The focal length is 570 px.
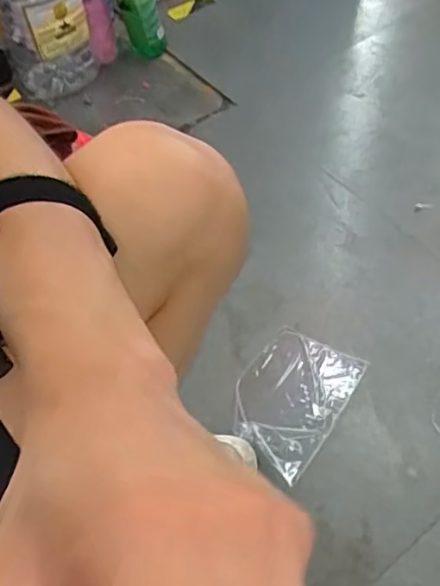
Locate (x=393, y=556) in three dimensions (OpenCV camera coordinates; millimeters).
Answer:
(206, 313, 645)

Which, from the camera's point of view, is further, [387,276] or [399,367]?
[387,276]

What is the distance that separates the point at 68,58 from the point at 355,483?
98.9cm

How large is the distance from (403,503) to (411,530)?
34mm

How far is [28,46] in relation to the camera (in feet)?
3.94

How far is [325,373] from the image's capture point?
0.81m

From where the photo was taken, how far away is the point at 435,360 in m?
0.79

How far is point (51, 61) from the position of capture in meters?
1.18

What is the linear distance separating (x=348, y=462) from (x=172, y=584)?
0.66 meters

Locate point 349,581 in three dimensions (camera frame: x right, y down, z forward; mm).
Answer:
(151, 336, 633)

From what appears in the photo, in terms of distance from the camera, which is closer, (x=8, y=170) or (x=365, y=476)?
(x=8, y=170)

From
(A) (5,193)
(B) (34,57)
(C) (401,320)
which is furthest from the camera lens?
(B) (34,57)

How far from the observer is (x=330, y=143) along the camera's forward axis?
42.41 inches

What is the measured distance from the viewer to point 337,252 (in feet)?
3.09

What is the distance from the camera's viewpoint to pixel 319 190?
3.321 ft

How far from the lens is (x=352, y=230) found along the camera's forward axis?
0.97 m

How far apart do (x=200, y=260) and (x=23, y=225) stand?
0.12m

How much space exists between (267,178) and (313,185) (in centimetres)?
8.7

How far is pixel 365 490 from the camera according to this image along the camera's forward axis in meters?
0.70

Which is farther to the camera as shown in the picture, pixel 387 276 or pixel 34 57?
pixel 34 57

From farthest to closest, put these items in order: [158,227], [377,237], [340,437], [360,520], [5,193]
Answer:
[377,237]
[340,437]
[360,520]
[158,227]
[5,193]

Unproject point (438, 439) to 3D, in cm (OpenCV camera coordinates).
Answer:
(29.1, 19.5, 72.7)

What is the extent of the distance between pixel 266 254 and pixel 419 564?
0.51m
